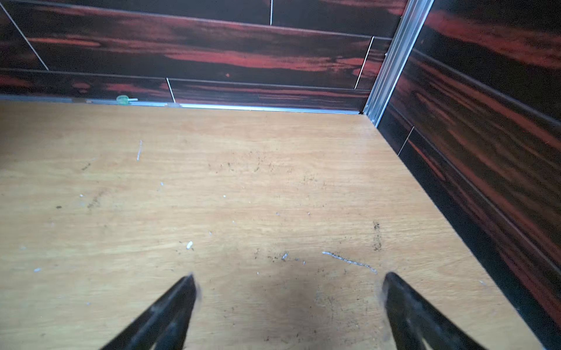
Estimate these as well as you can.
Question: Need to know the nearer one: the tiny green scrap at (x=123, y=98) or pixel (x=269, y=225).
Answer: pixel (x=269, y=225)

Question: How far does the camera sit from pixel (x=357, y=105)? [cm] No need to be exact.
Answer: 55 centimetres

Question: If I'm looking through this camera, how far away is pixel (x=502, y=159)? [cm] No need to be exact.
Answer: 27 centimetres

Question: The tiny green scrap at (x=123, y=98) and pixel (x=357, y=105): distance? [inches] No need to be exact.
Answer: 23 inches

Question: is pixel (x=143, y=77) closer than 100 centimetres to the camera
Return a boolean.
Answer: true

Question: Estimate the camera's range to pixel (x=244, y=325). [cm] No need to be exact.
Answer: 18 centimetres

